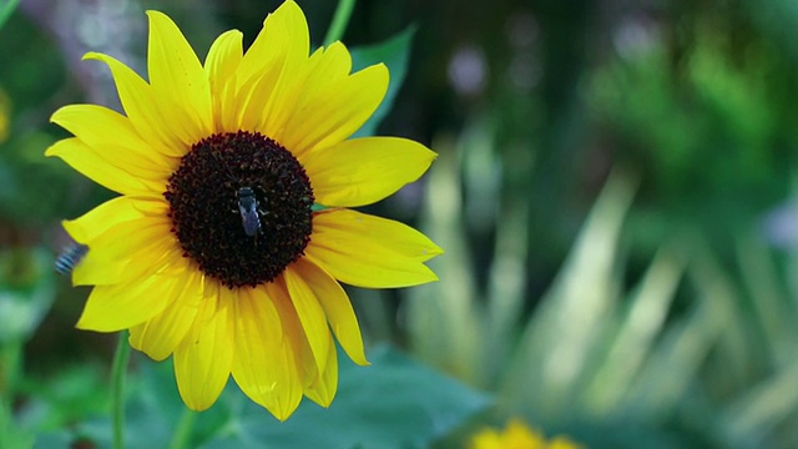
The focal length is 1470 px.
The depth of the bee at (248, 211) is thirty centimetres.
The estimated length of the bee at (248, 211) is one centimetre.
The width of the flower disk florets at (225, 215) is three centimetres.
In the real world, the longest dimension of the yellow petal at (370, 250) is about three centimetres.
